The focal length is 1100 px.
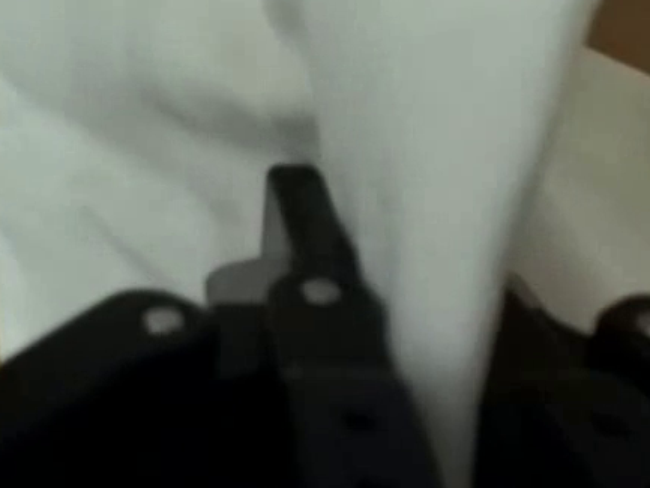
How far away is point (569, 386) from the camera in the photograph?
108mm

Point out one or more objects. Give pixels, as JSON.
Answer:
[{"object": "cloth", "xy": [137, 36]}]

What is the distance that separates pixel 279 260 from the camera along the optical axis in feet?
0.496

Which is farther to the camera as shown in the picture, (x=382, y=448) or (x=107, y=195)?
(x=107, y=195)

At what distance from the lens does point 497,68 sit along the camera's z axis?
0.443 feet

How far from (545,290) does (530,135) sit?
4.87 inches

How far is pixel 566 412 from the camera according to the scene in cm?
10.4

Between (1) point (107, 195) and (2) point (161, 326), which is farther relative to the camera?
(1) point (107, 195)

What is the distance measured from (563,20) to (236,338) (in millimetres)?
53

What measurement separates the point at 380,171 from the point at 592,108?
10.7cm

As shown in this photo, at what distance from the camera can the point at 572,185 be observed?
0.245m

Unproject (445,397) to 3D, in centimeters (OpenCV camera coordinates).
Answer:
(1.2, 1.6, 12.5)

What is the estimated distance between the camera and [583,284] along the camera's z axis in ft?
0.821

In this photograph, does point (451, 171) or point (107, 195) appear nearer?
point (451, 171)

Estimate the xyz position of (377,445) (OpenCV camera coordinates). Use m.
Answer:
(0.004, 0.017, 0.097)

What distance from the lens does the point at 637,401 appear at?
107mm

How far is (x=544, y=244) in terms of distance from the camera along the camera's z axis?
25.1 centimetres
